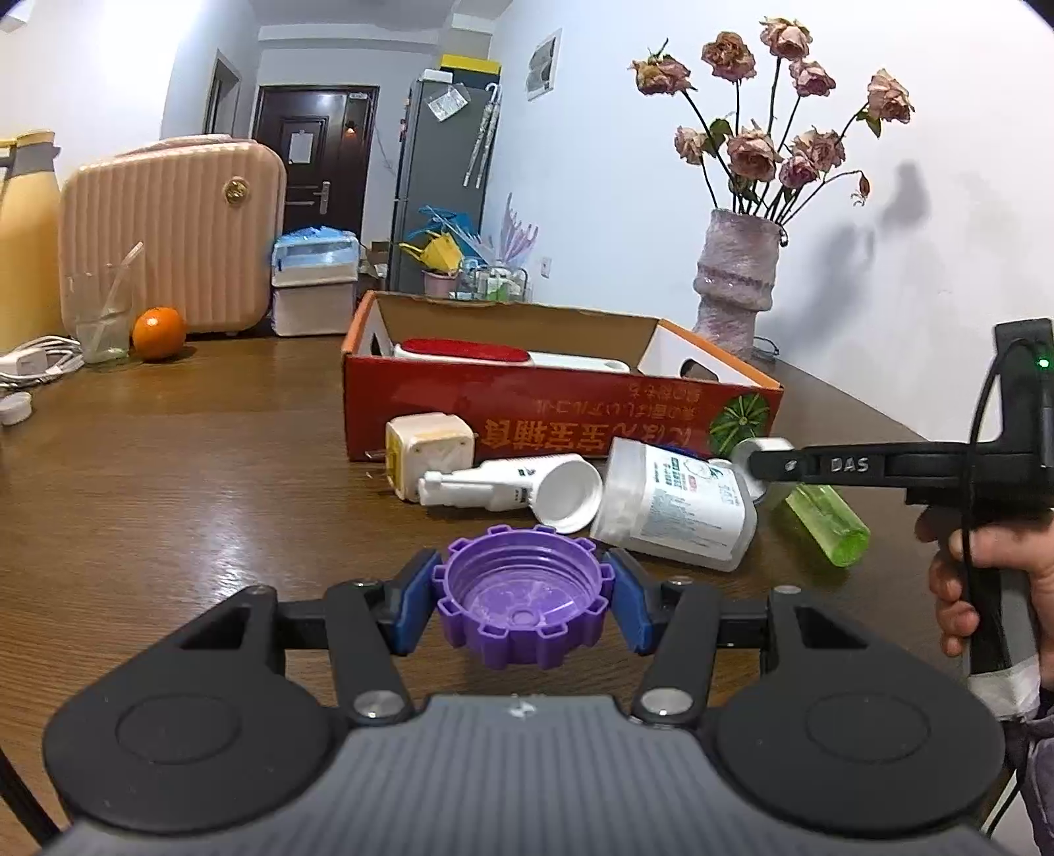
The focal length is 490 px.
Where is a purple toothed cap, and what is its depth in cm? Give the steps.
Location: (523, 613)
Endpoints: (439, 597), (610, 597)
Apparent size = 610 - 439 = 171 px
True size ≈ 4.4 cm
Depth = focal length × true size / apparent size = 490 × 4.4 / 171 = 12.6 cm
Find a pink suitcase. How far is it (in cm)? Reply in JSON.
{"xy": [170, 231], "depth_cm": 41.4}
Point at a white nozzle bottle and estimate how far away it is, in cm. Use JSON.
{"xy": [500, 491], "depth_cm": 26.0}
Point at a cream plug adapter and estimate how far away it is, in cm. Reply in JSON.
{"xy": [427, 455], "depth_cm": 26.0}
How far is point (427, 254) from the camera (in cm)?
263.9
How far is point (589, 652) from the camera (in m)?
0.19
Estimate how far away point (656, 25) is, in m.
1.09
